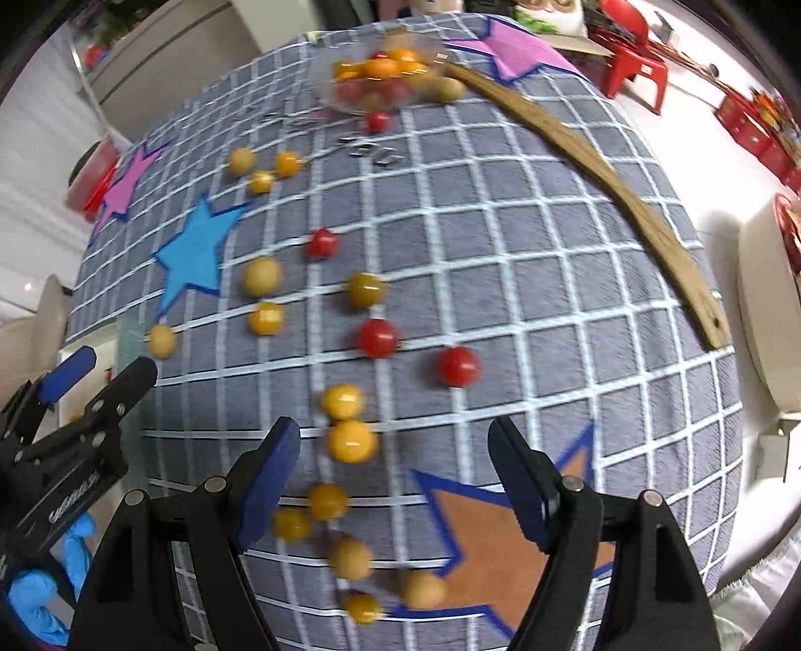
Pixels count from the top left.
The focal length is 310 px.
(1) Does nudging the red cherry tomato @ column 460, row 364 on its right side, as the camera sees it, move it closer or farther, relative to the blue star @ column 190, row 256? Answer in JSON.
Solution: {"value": "closer"}
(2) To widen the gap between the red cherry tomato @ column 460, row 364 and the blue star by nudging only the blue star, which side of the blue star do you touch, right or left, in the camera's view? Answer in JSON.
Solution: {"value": "right"}
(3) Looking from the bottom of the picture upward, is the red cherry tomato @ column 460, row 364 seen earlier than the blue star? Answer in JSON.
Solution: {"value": "yes"}
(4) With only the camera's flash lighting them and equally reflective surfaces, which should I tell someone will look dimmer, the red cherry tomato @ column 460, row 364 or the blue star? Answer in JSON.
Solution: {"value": "the blue star"}
